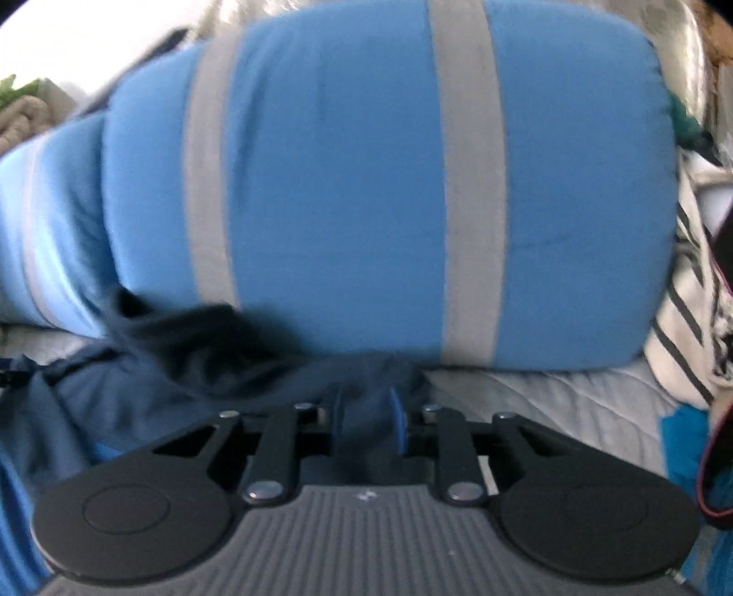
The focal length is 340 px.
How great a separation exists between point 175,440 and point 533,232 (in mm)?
221

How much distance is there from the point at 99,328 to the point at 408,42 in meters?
0.46

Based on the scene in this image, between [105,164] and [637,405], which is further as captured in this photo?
[105,164]

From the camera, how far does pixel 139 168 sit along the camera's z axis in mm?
260

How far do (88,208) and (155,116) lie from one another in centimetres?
17.0

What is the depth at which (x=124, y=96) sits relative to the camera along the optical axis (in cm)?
25.0

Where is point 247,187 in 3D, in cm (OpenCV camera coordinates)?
(-8.9, -9.5, 23.7)

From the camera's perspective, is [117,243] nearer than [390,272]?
No

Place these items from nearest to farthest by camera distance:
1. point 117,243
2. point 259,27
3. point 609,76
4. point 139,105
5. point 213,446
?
point 213,446 → point 609,76 → point 259,27 → point 139,105 → point 117,243

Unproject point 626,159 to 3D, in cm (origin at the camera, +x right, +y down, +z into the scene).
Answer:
(17.7, -10.4, 16.4)

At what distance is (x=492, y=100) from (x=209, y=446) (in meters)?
0.23

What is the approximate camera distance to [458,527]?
0.05 meters

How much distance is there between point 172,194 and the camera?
0.26 m

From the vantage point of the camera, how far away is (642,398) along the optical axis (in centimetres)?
21.2

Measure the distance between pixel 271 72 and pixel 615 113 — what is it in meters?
0.25

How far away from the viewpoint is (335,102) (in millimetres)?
201

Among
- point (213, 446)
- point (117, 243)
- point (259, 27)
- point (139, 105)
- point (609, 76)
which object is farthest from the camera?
point (117, 243)

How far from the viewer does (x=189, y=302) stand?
0.30m

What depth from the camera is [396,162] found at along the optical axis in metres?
0.21

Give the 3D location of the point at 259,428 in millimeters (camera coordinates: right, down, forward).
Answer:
(-28, 30, 84)

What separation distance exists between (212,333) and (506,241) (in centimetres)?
22.7

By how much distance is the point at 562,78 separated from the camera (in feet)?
0.52
